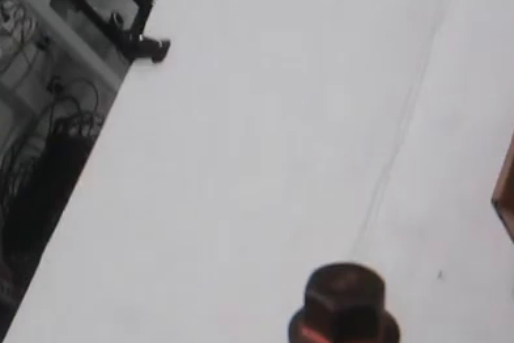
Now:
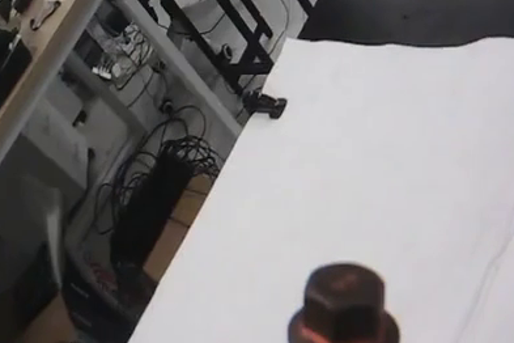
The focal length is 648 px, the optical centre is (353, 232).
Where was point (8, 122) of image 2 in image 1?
out of view
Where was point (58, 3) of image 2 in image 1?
out of view
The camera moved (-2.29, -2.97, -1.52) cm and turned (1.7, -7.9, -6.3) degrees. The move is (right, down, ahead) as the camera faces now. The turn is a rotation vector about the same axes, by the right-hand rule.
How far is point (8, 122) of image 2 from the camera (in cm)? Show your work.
Same point in image 1: out of view, so can't triangulate
Depth by eye ≈ 107.0 cm
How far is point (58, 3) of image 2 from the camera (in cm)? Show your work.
Same point in image 1: out of view, so can't triangulate
Depth by eye ≈ 116.5 cm
